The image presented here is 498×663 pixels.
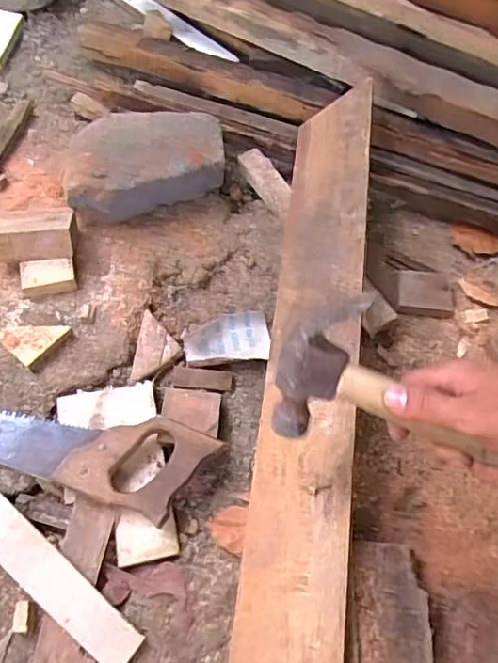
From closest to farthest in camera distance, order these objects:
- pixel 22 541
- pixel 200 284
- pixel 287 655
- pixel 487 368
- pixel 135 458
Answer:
pixel 487 368 < pixel 287 655 < pixel 22 541 < pixel 135 458 < pixel 200 284

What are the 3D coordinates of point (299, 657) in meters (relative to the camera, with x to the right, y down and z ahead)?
(0.038, 0.249, 0.466)

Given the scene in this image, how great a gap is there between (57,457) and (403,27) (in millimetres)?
693

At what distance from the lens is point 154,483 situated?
56.1 centimetres

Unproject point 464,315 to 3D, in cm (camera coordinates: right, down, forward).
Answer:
(25.1, -2.0, 68.5)

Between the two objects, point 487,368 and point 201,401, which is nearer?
point 487,368

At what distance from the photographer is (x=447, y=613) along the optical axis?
0.54 meters

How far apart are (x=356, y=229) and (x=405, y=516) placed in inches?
11.53

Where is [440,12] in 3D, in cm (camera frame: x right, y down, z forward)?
(27.6, -46.1, 81.1)

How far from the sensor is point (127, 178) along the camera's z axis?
667mm

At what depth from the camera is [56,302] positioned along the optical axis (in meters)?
0.67

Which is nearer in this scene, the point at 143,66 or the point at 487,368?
the point at 487,368

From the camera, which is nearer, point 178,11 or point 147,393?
point 147,393

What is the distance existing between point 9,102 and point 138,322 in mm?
435

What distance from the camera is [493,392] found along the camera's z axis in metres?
0.37

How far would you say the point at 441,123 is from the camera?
0.77 m

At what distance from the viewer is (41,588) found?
521mm

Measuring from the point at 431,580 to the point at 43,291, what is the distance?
499 mm

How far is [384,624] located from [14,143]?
743 millimetres

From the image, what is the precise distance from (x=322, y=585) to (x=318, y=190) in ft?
1.33

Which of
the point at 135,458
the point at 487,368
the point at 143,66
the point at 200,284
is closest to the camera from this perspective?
the point at 487,368

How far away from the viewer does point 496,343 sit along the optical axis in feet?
2.14

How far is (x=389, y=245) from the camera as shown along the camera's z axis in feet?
2.41
